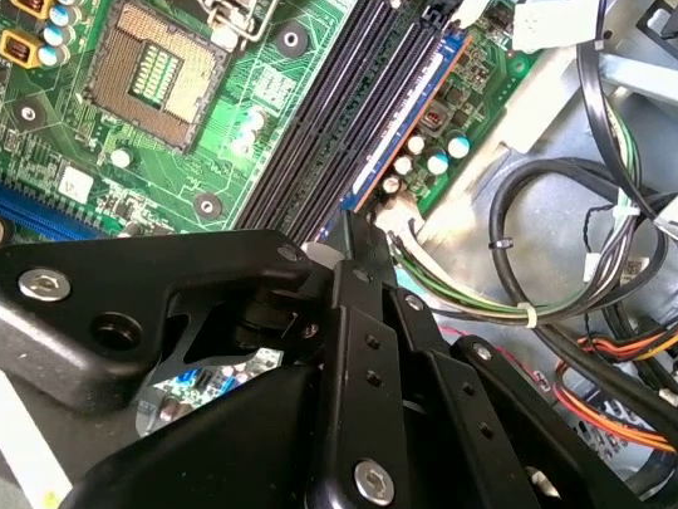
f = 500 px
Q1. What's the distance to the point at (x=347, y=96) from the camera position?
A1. The camera sees the point at (x=347, y=96) at a depth of 18.4 cm.

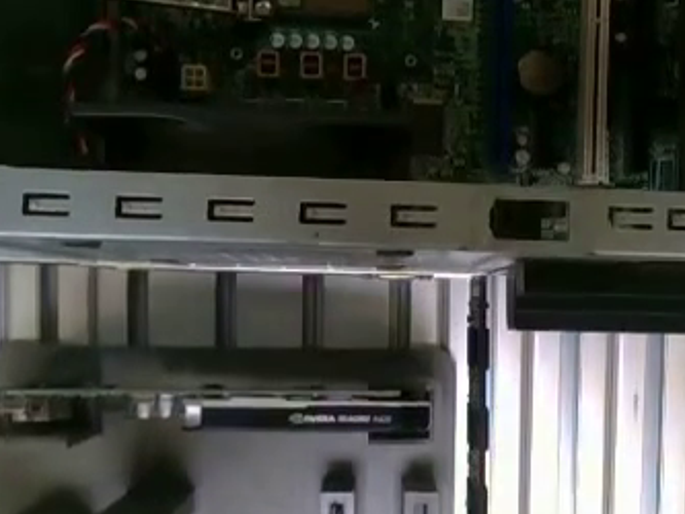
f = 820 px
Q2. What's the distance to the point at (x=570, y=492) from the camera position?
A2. The camera sees the point at (x=570, y=492) at a depth of 36.0 cm.

